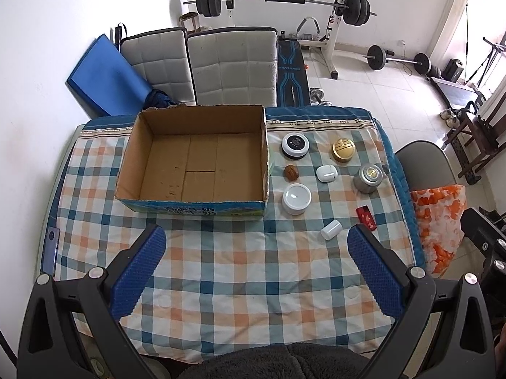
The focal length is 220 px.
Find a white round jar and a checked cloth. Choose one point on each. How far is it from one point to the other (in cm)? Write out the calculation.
White round jar: pixel (296, 199), depth: about 49.4 cm
Checked cloth: pixel (247, 275), depth: about 42.6 cm
Difference across the image: about 19.1 cm
Depth difference = 49.4 - 42.6 = 6.8 cm
Distance = sqrt(difference across the image^2 + depth difference^2) = sqrt(19.1^2 + 6.8^2) = 20.3 cm
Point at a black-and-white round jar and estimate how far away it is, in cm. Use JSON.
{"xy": [295, 145], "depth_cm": 57.9}
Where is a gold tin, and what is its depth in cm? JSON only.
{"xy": [343, 150], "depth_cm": 56.7}
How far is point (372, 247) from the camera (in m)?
0.086
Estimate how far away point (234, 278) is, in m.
0.422
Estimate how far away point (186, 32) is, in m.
0.854
